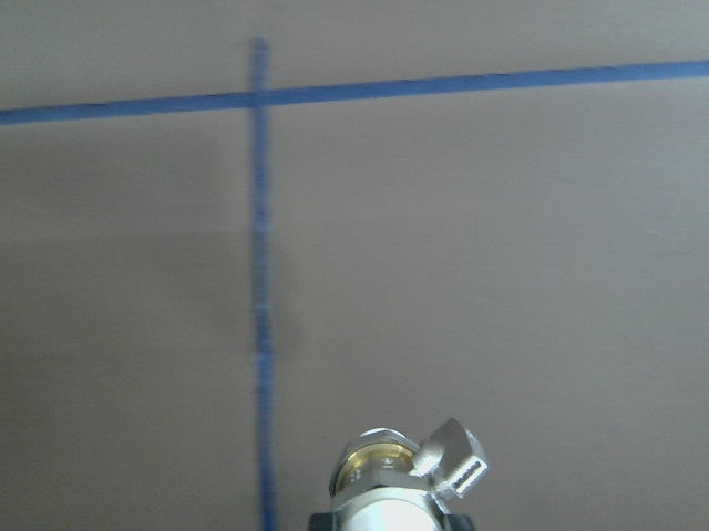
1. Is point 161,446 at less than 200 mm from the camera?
No
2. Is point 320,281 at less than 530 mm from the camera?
Yes
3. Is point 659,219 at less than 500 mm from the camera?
Yes
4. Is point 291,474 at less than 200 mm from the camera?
No
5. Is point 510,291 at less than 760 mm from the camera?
Yes
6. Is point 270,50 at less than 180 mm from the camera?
No
